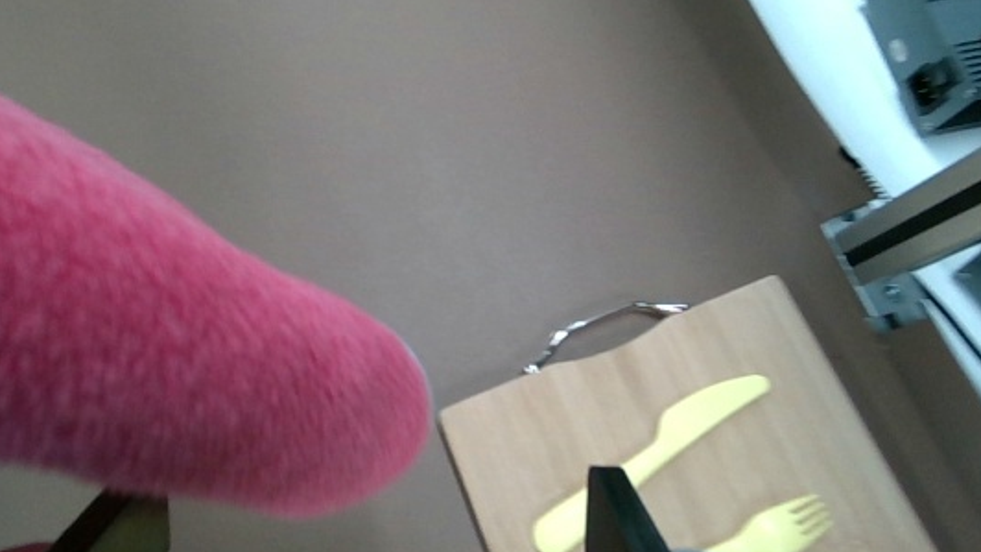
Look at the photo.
Q1. How far off are the gripper fingertips from the wooden board located at [526, 438]? No need to be exact.
A1. Looks like 28 cm.

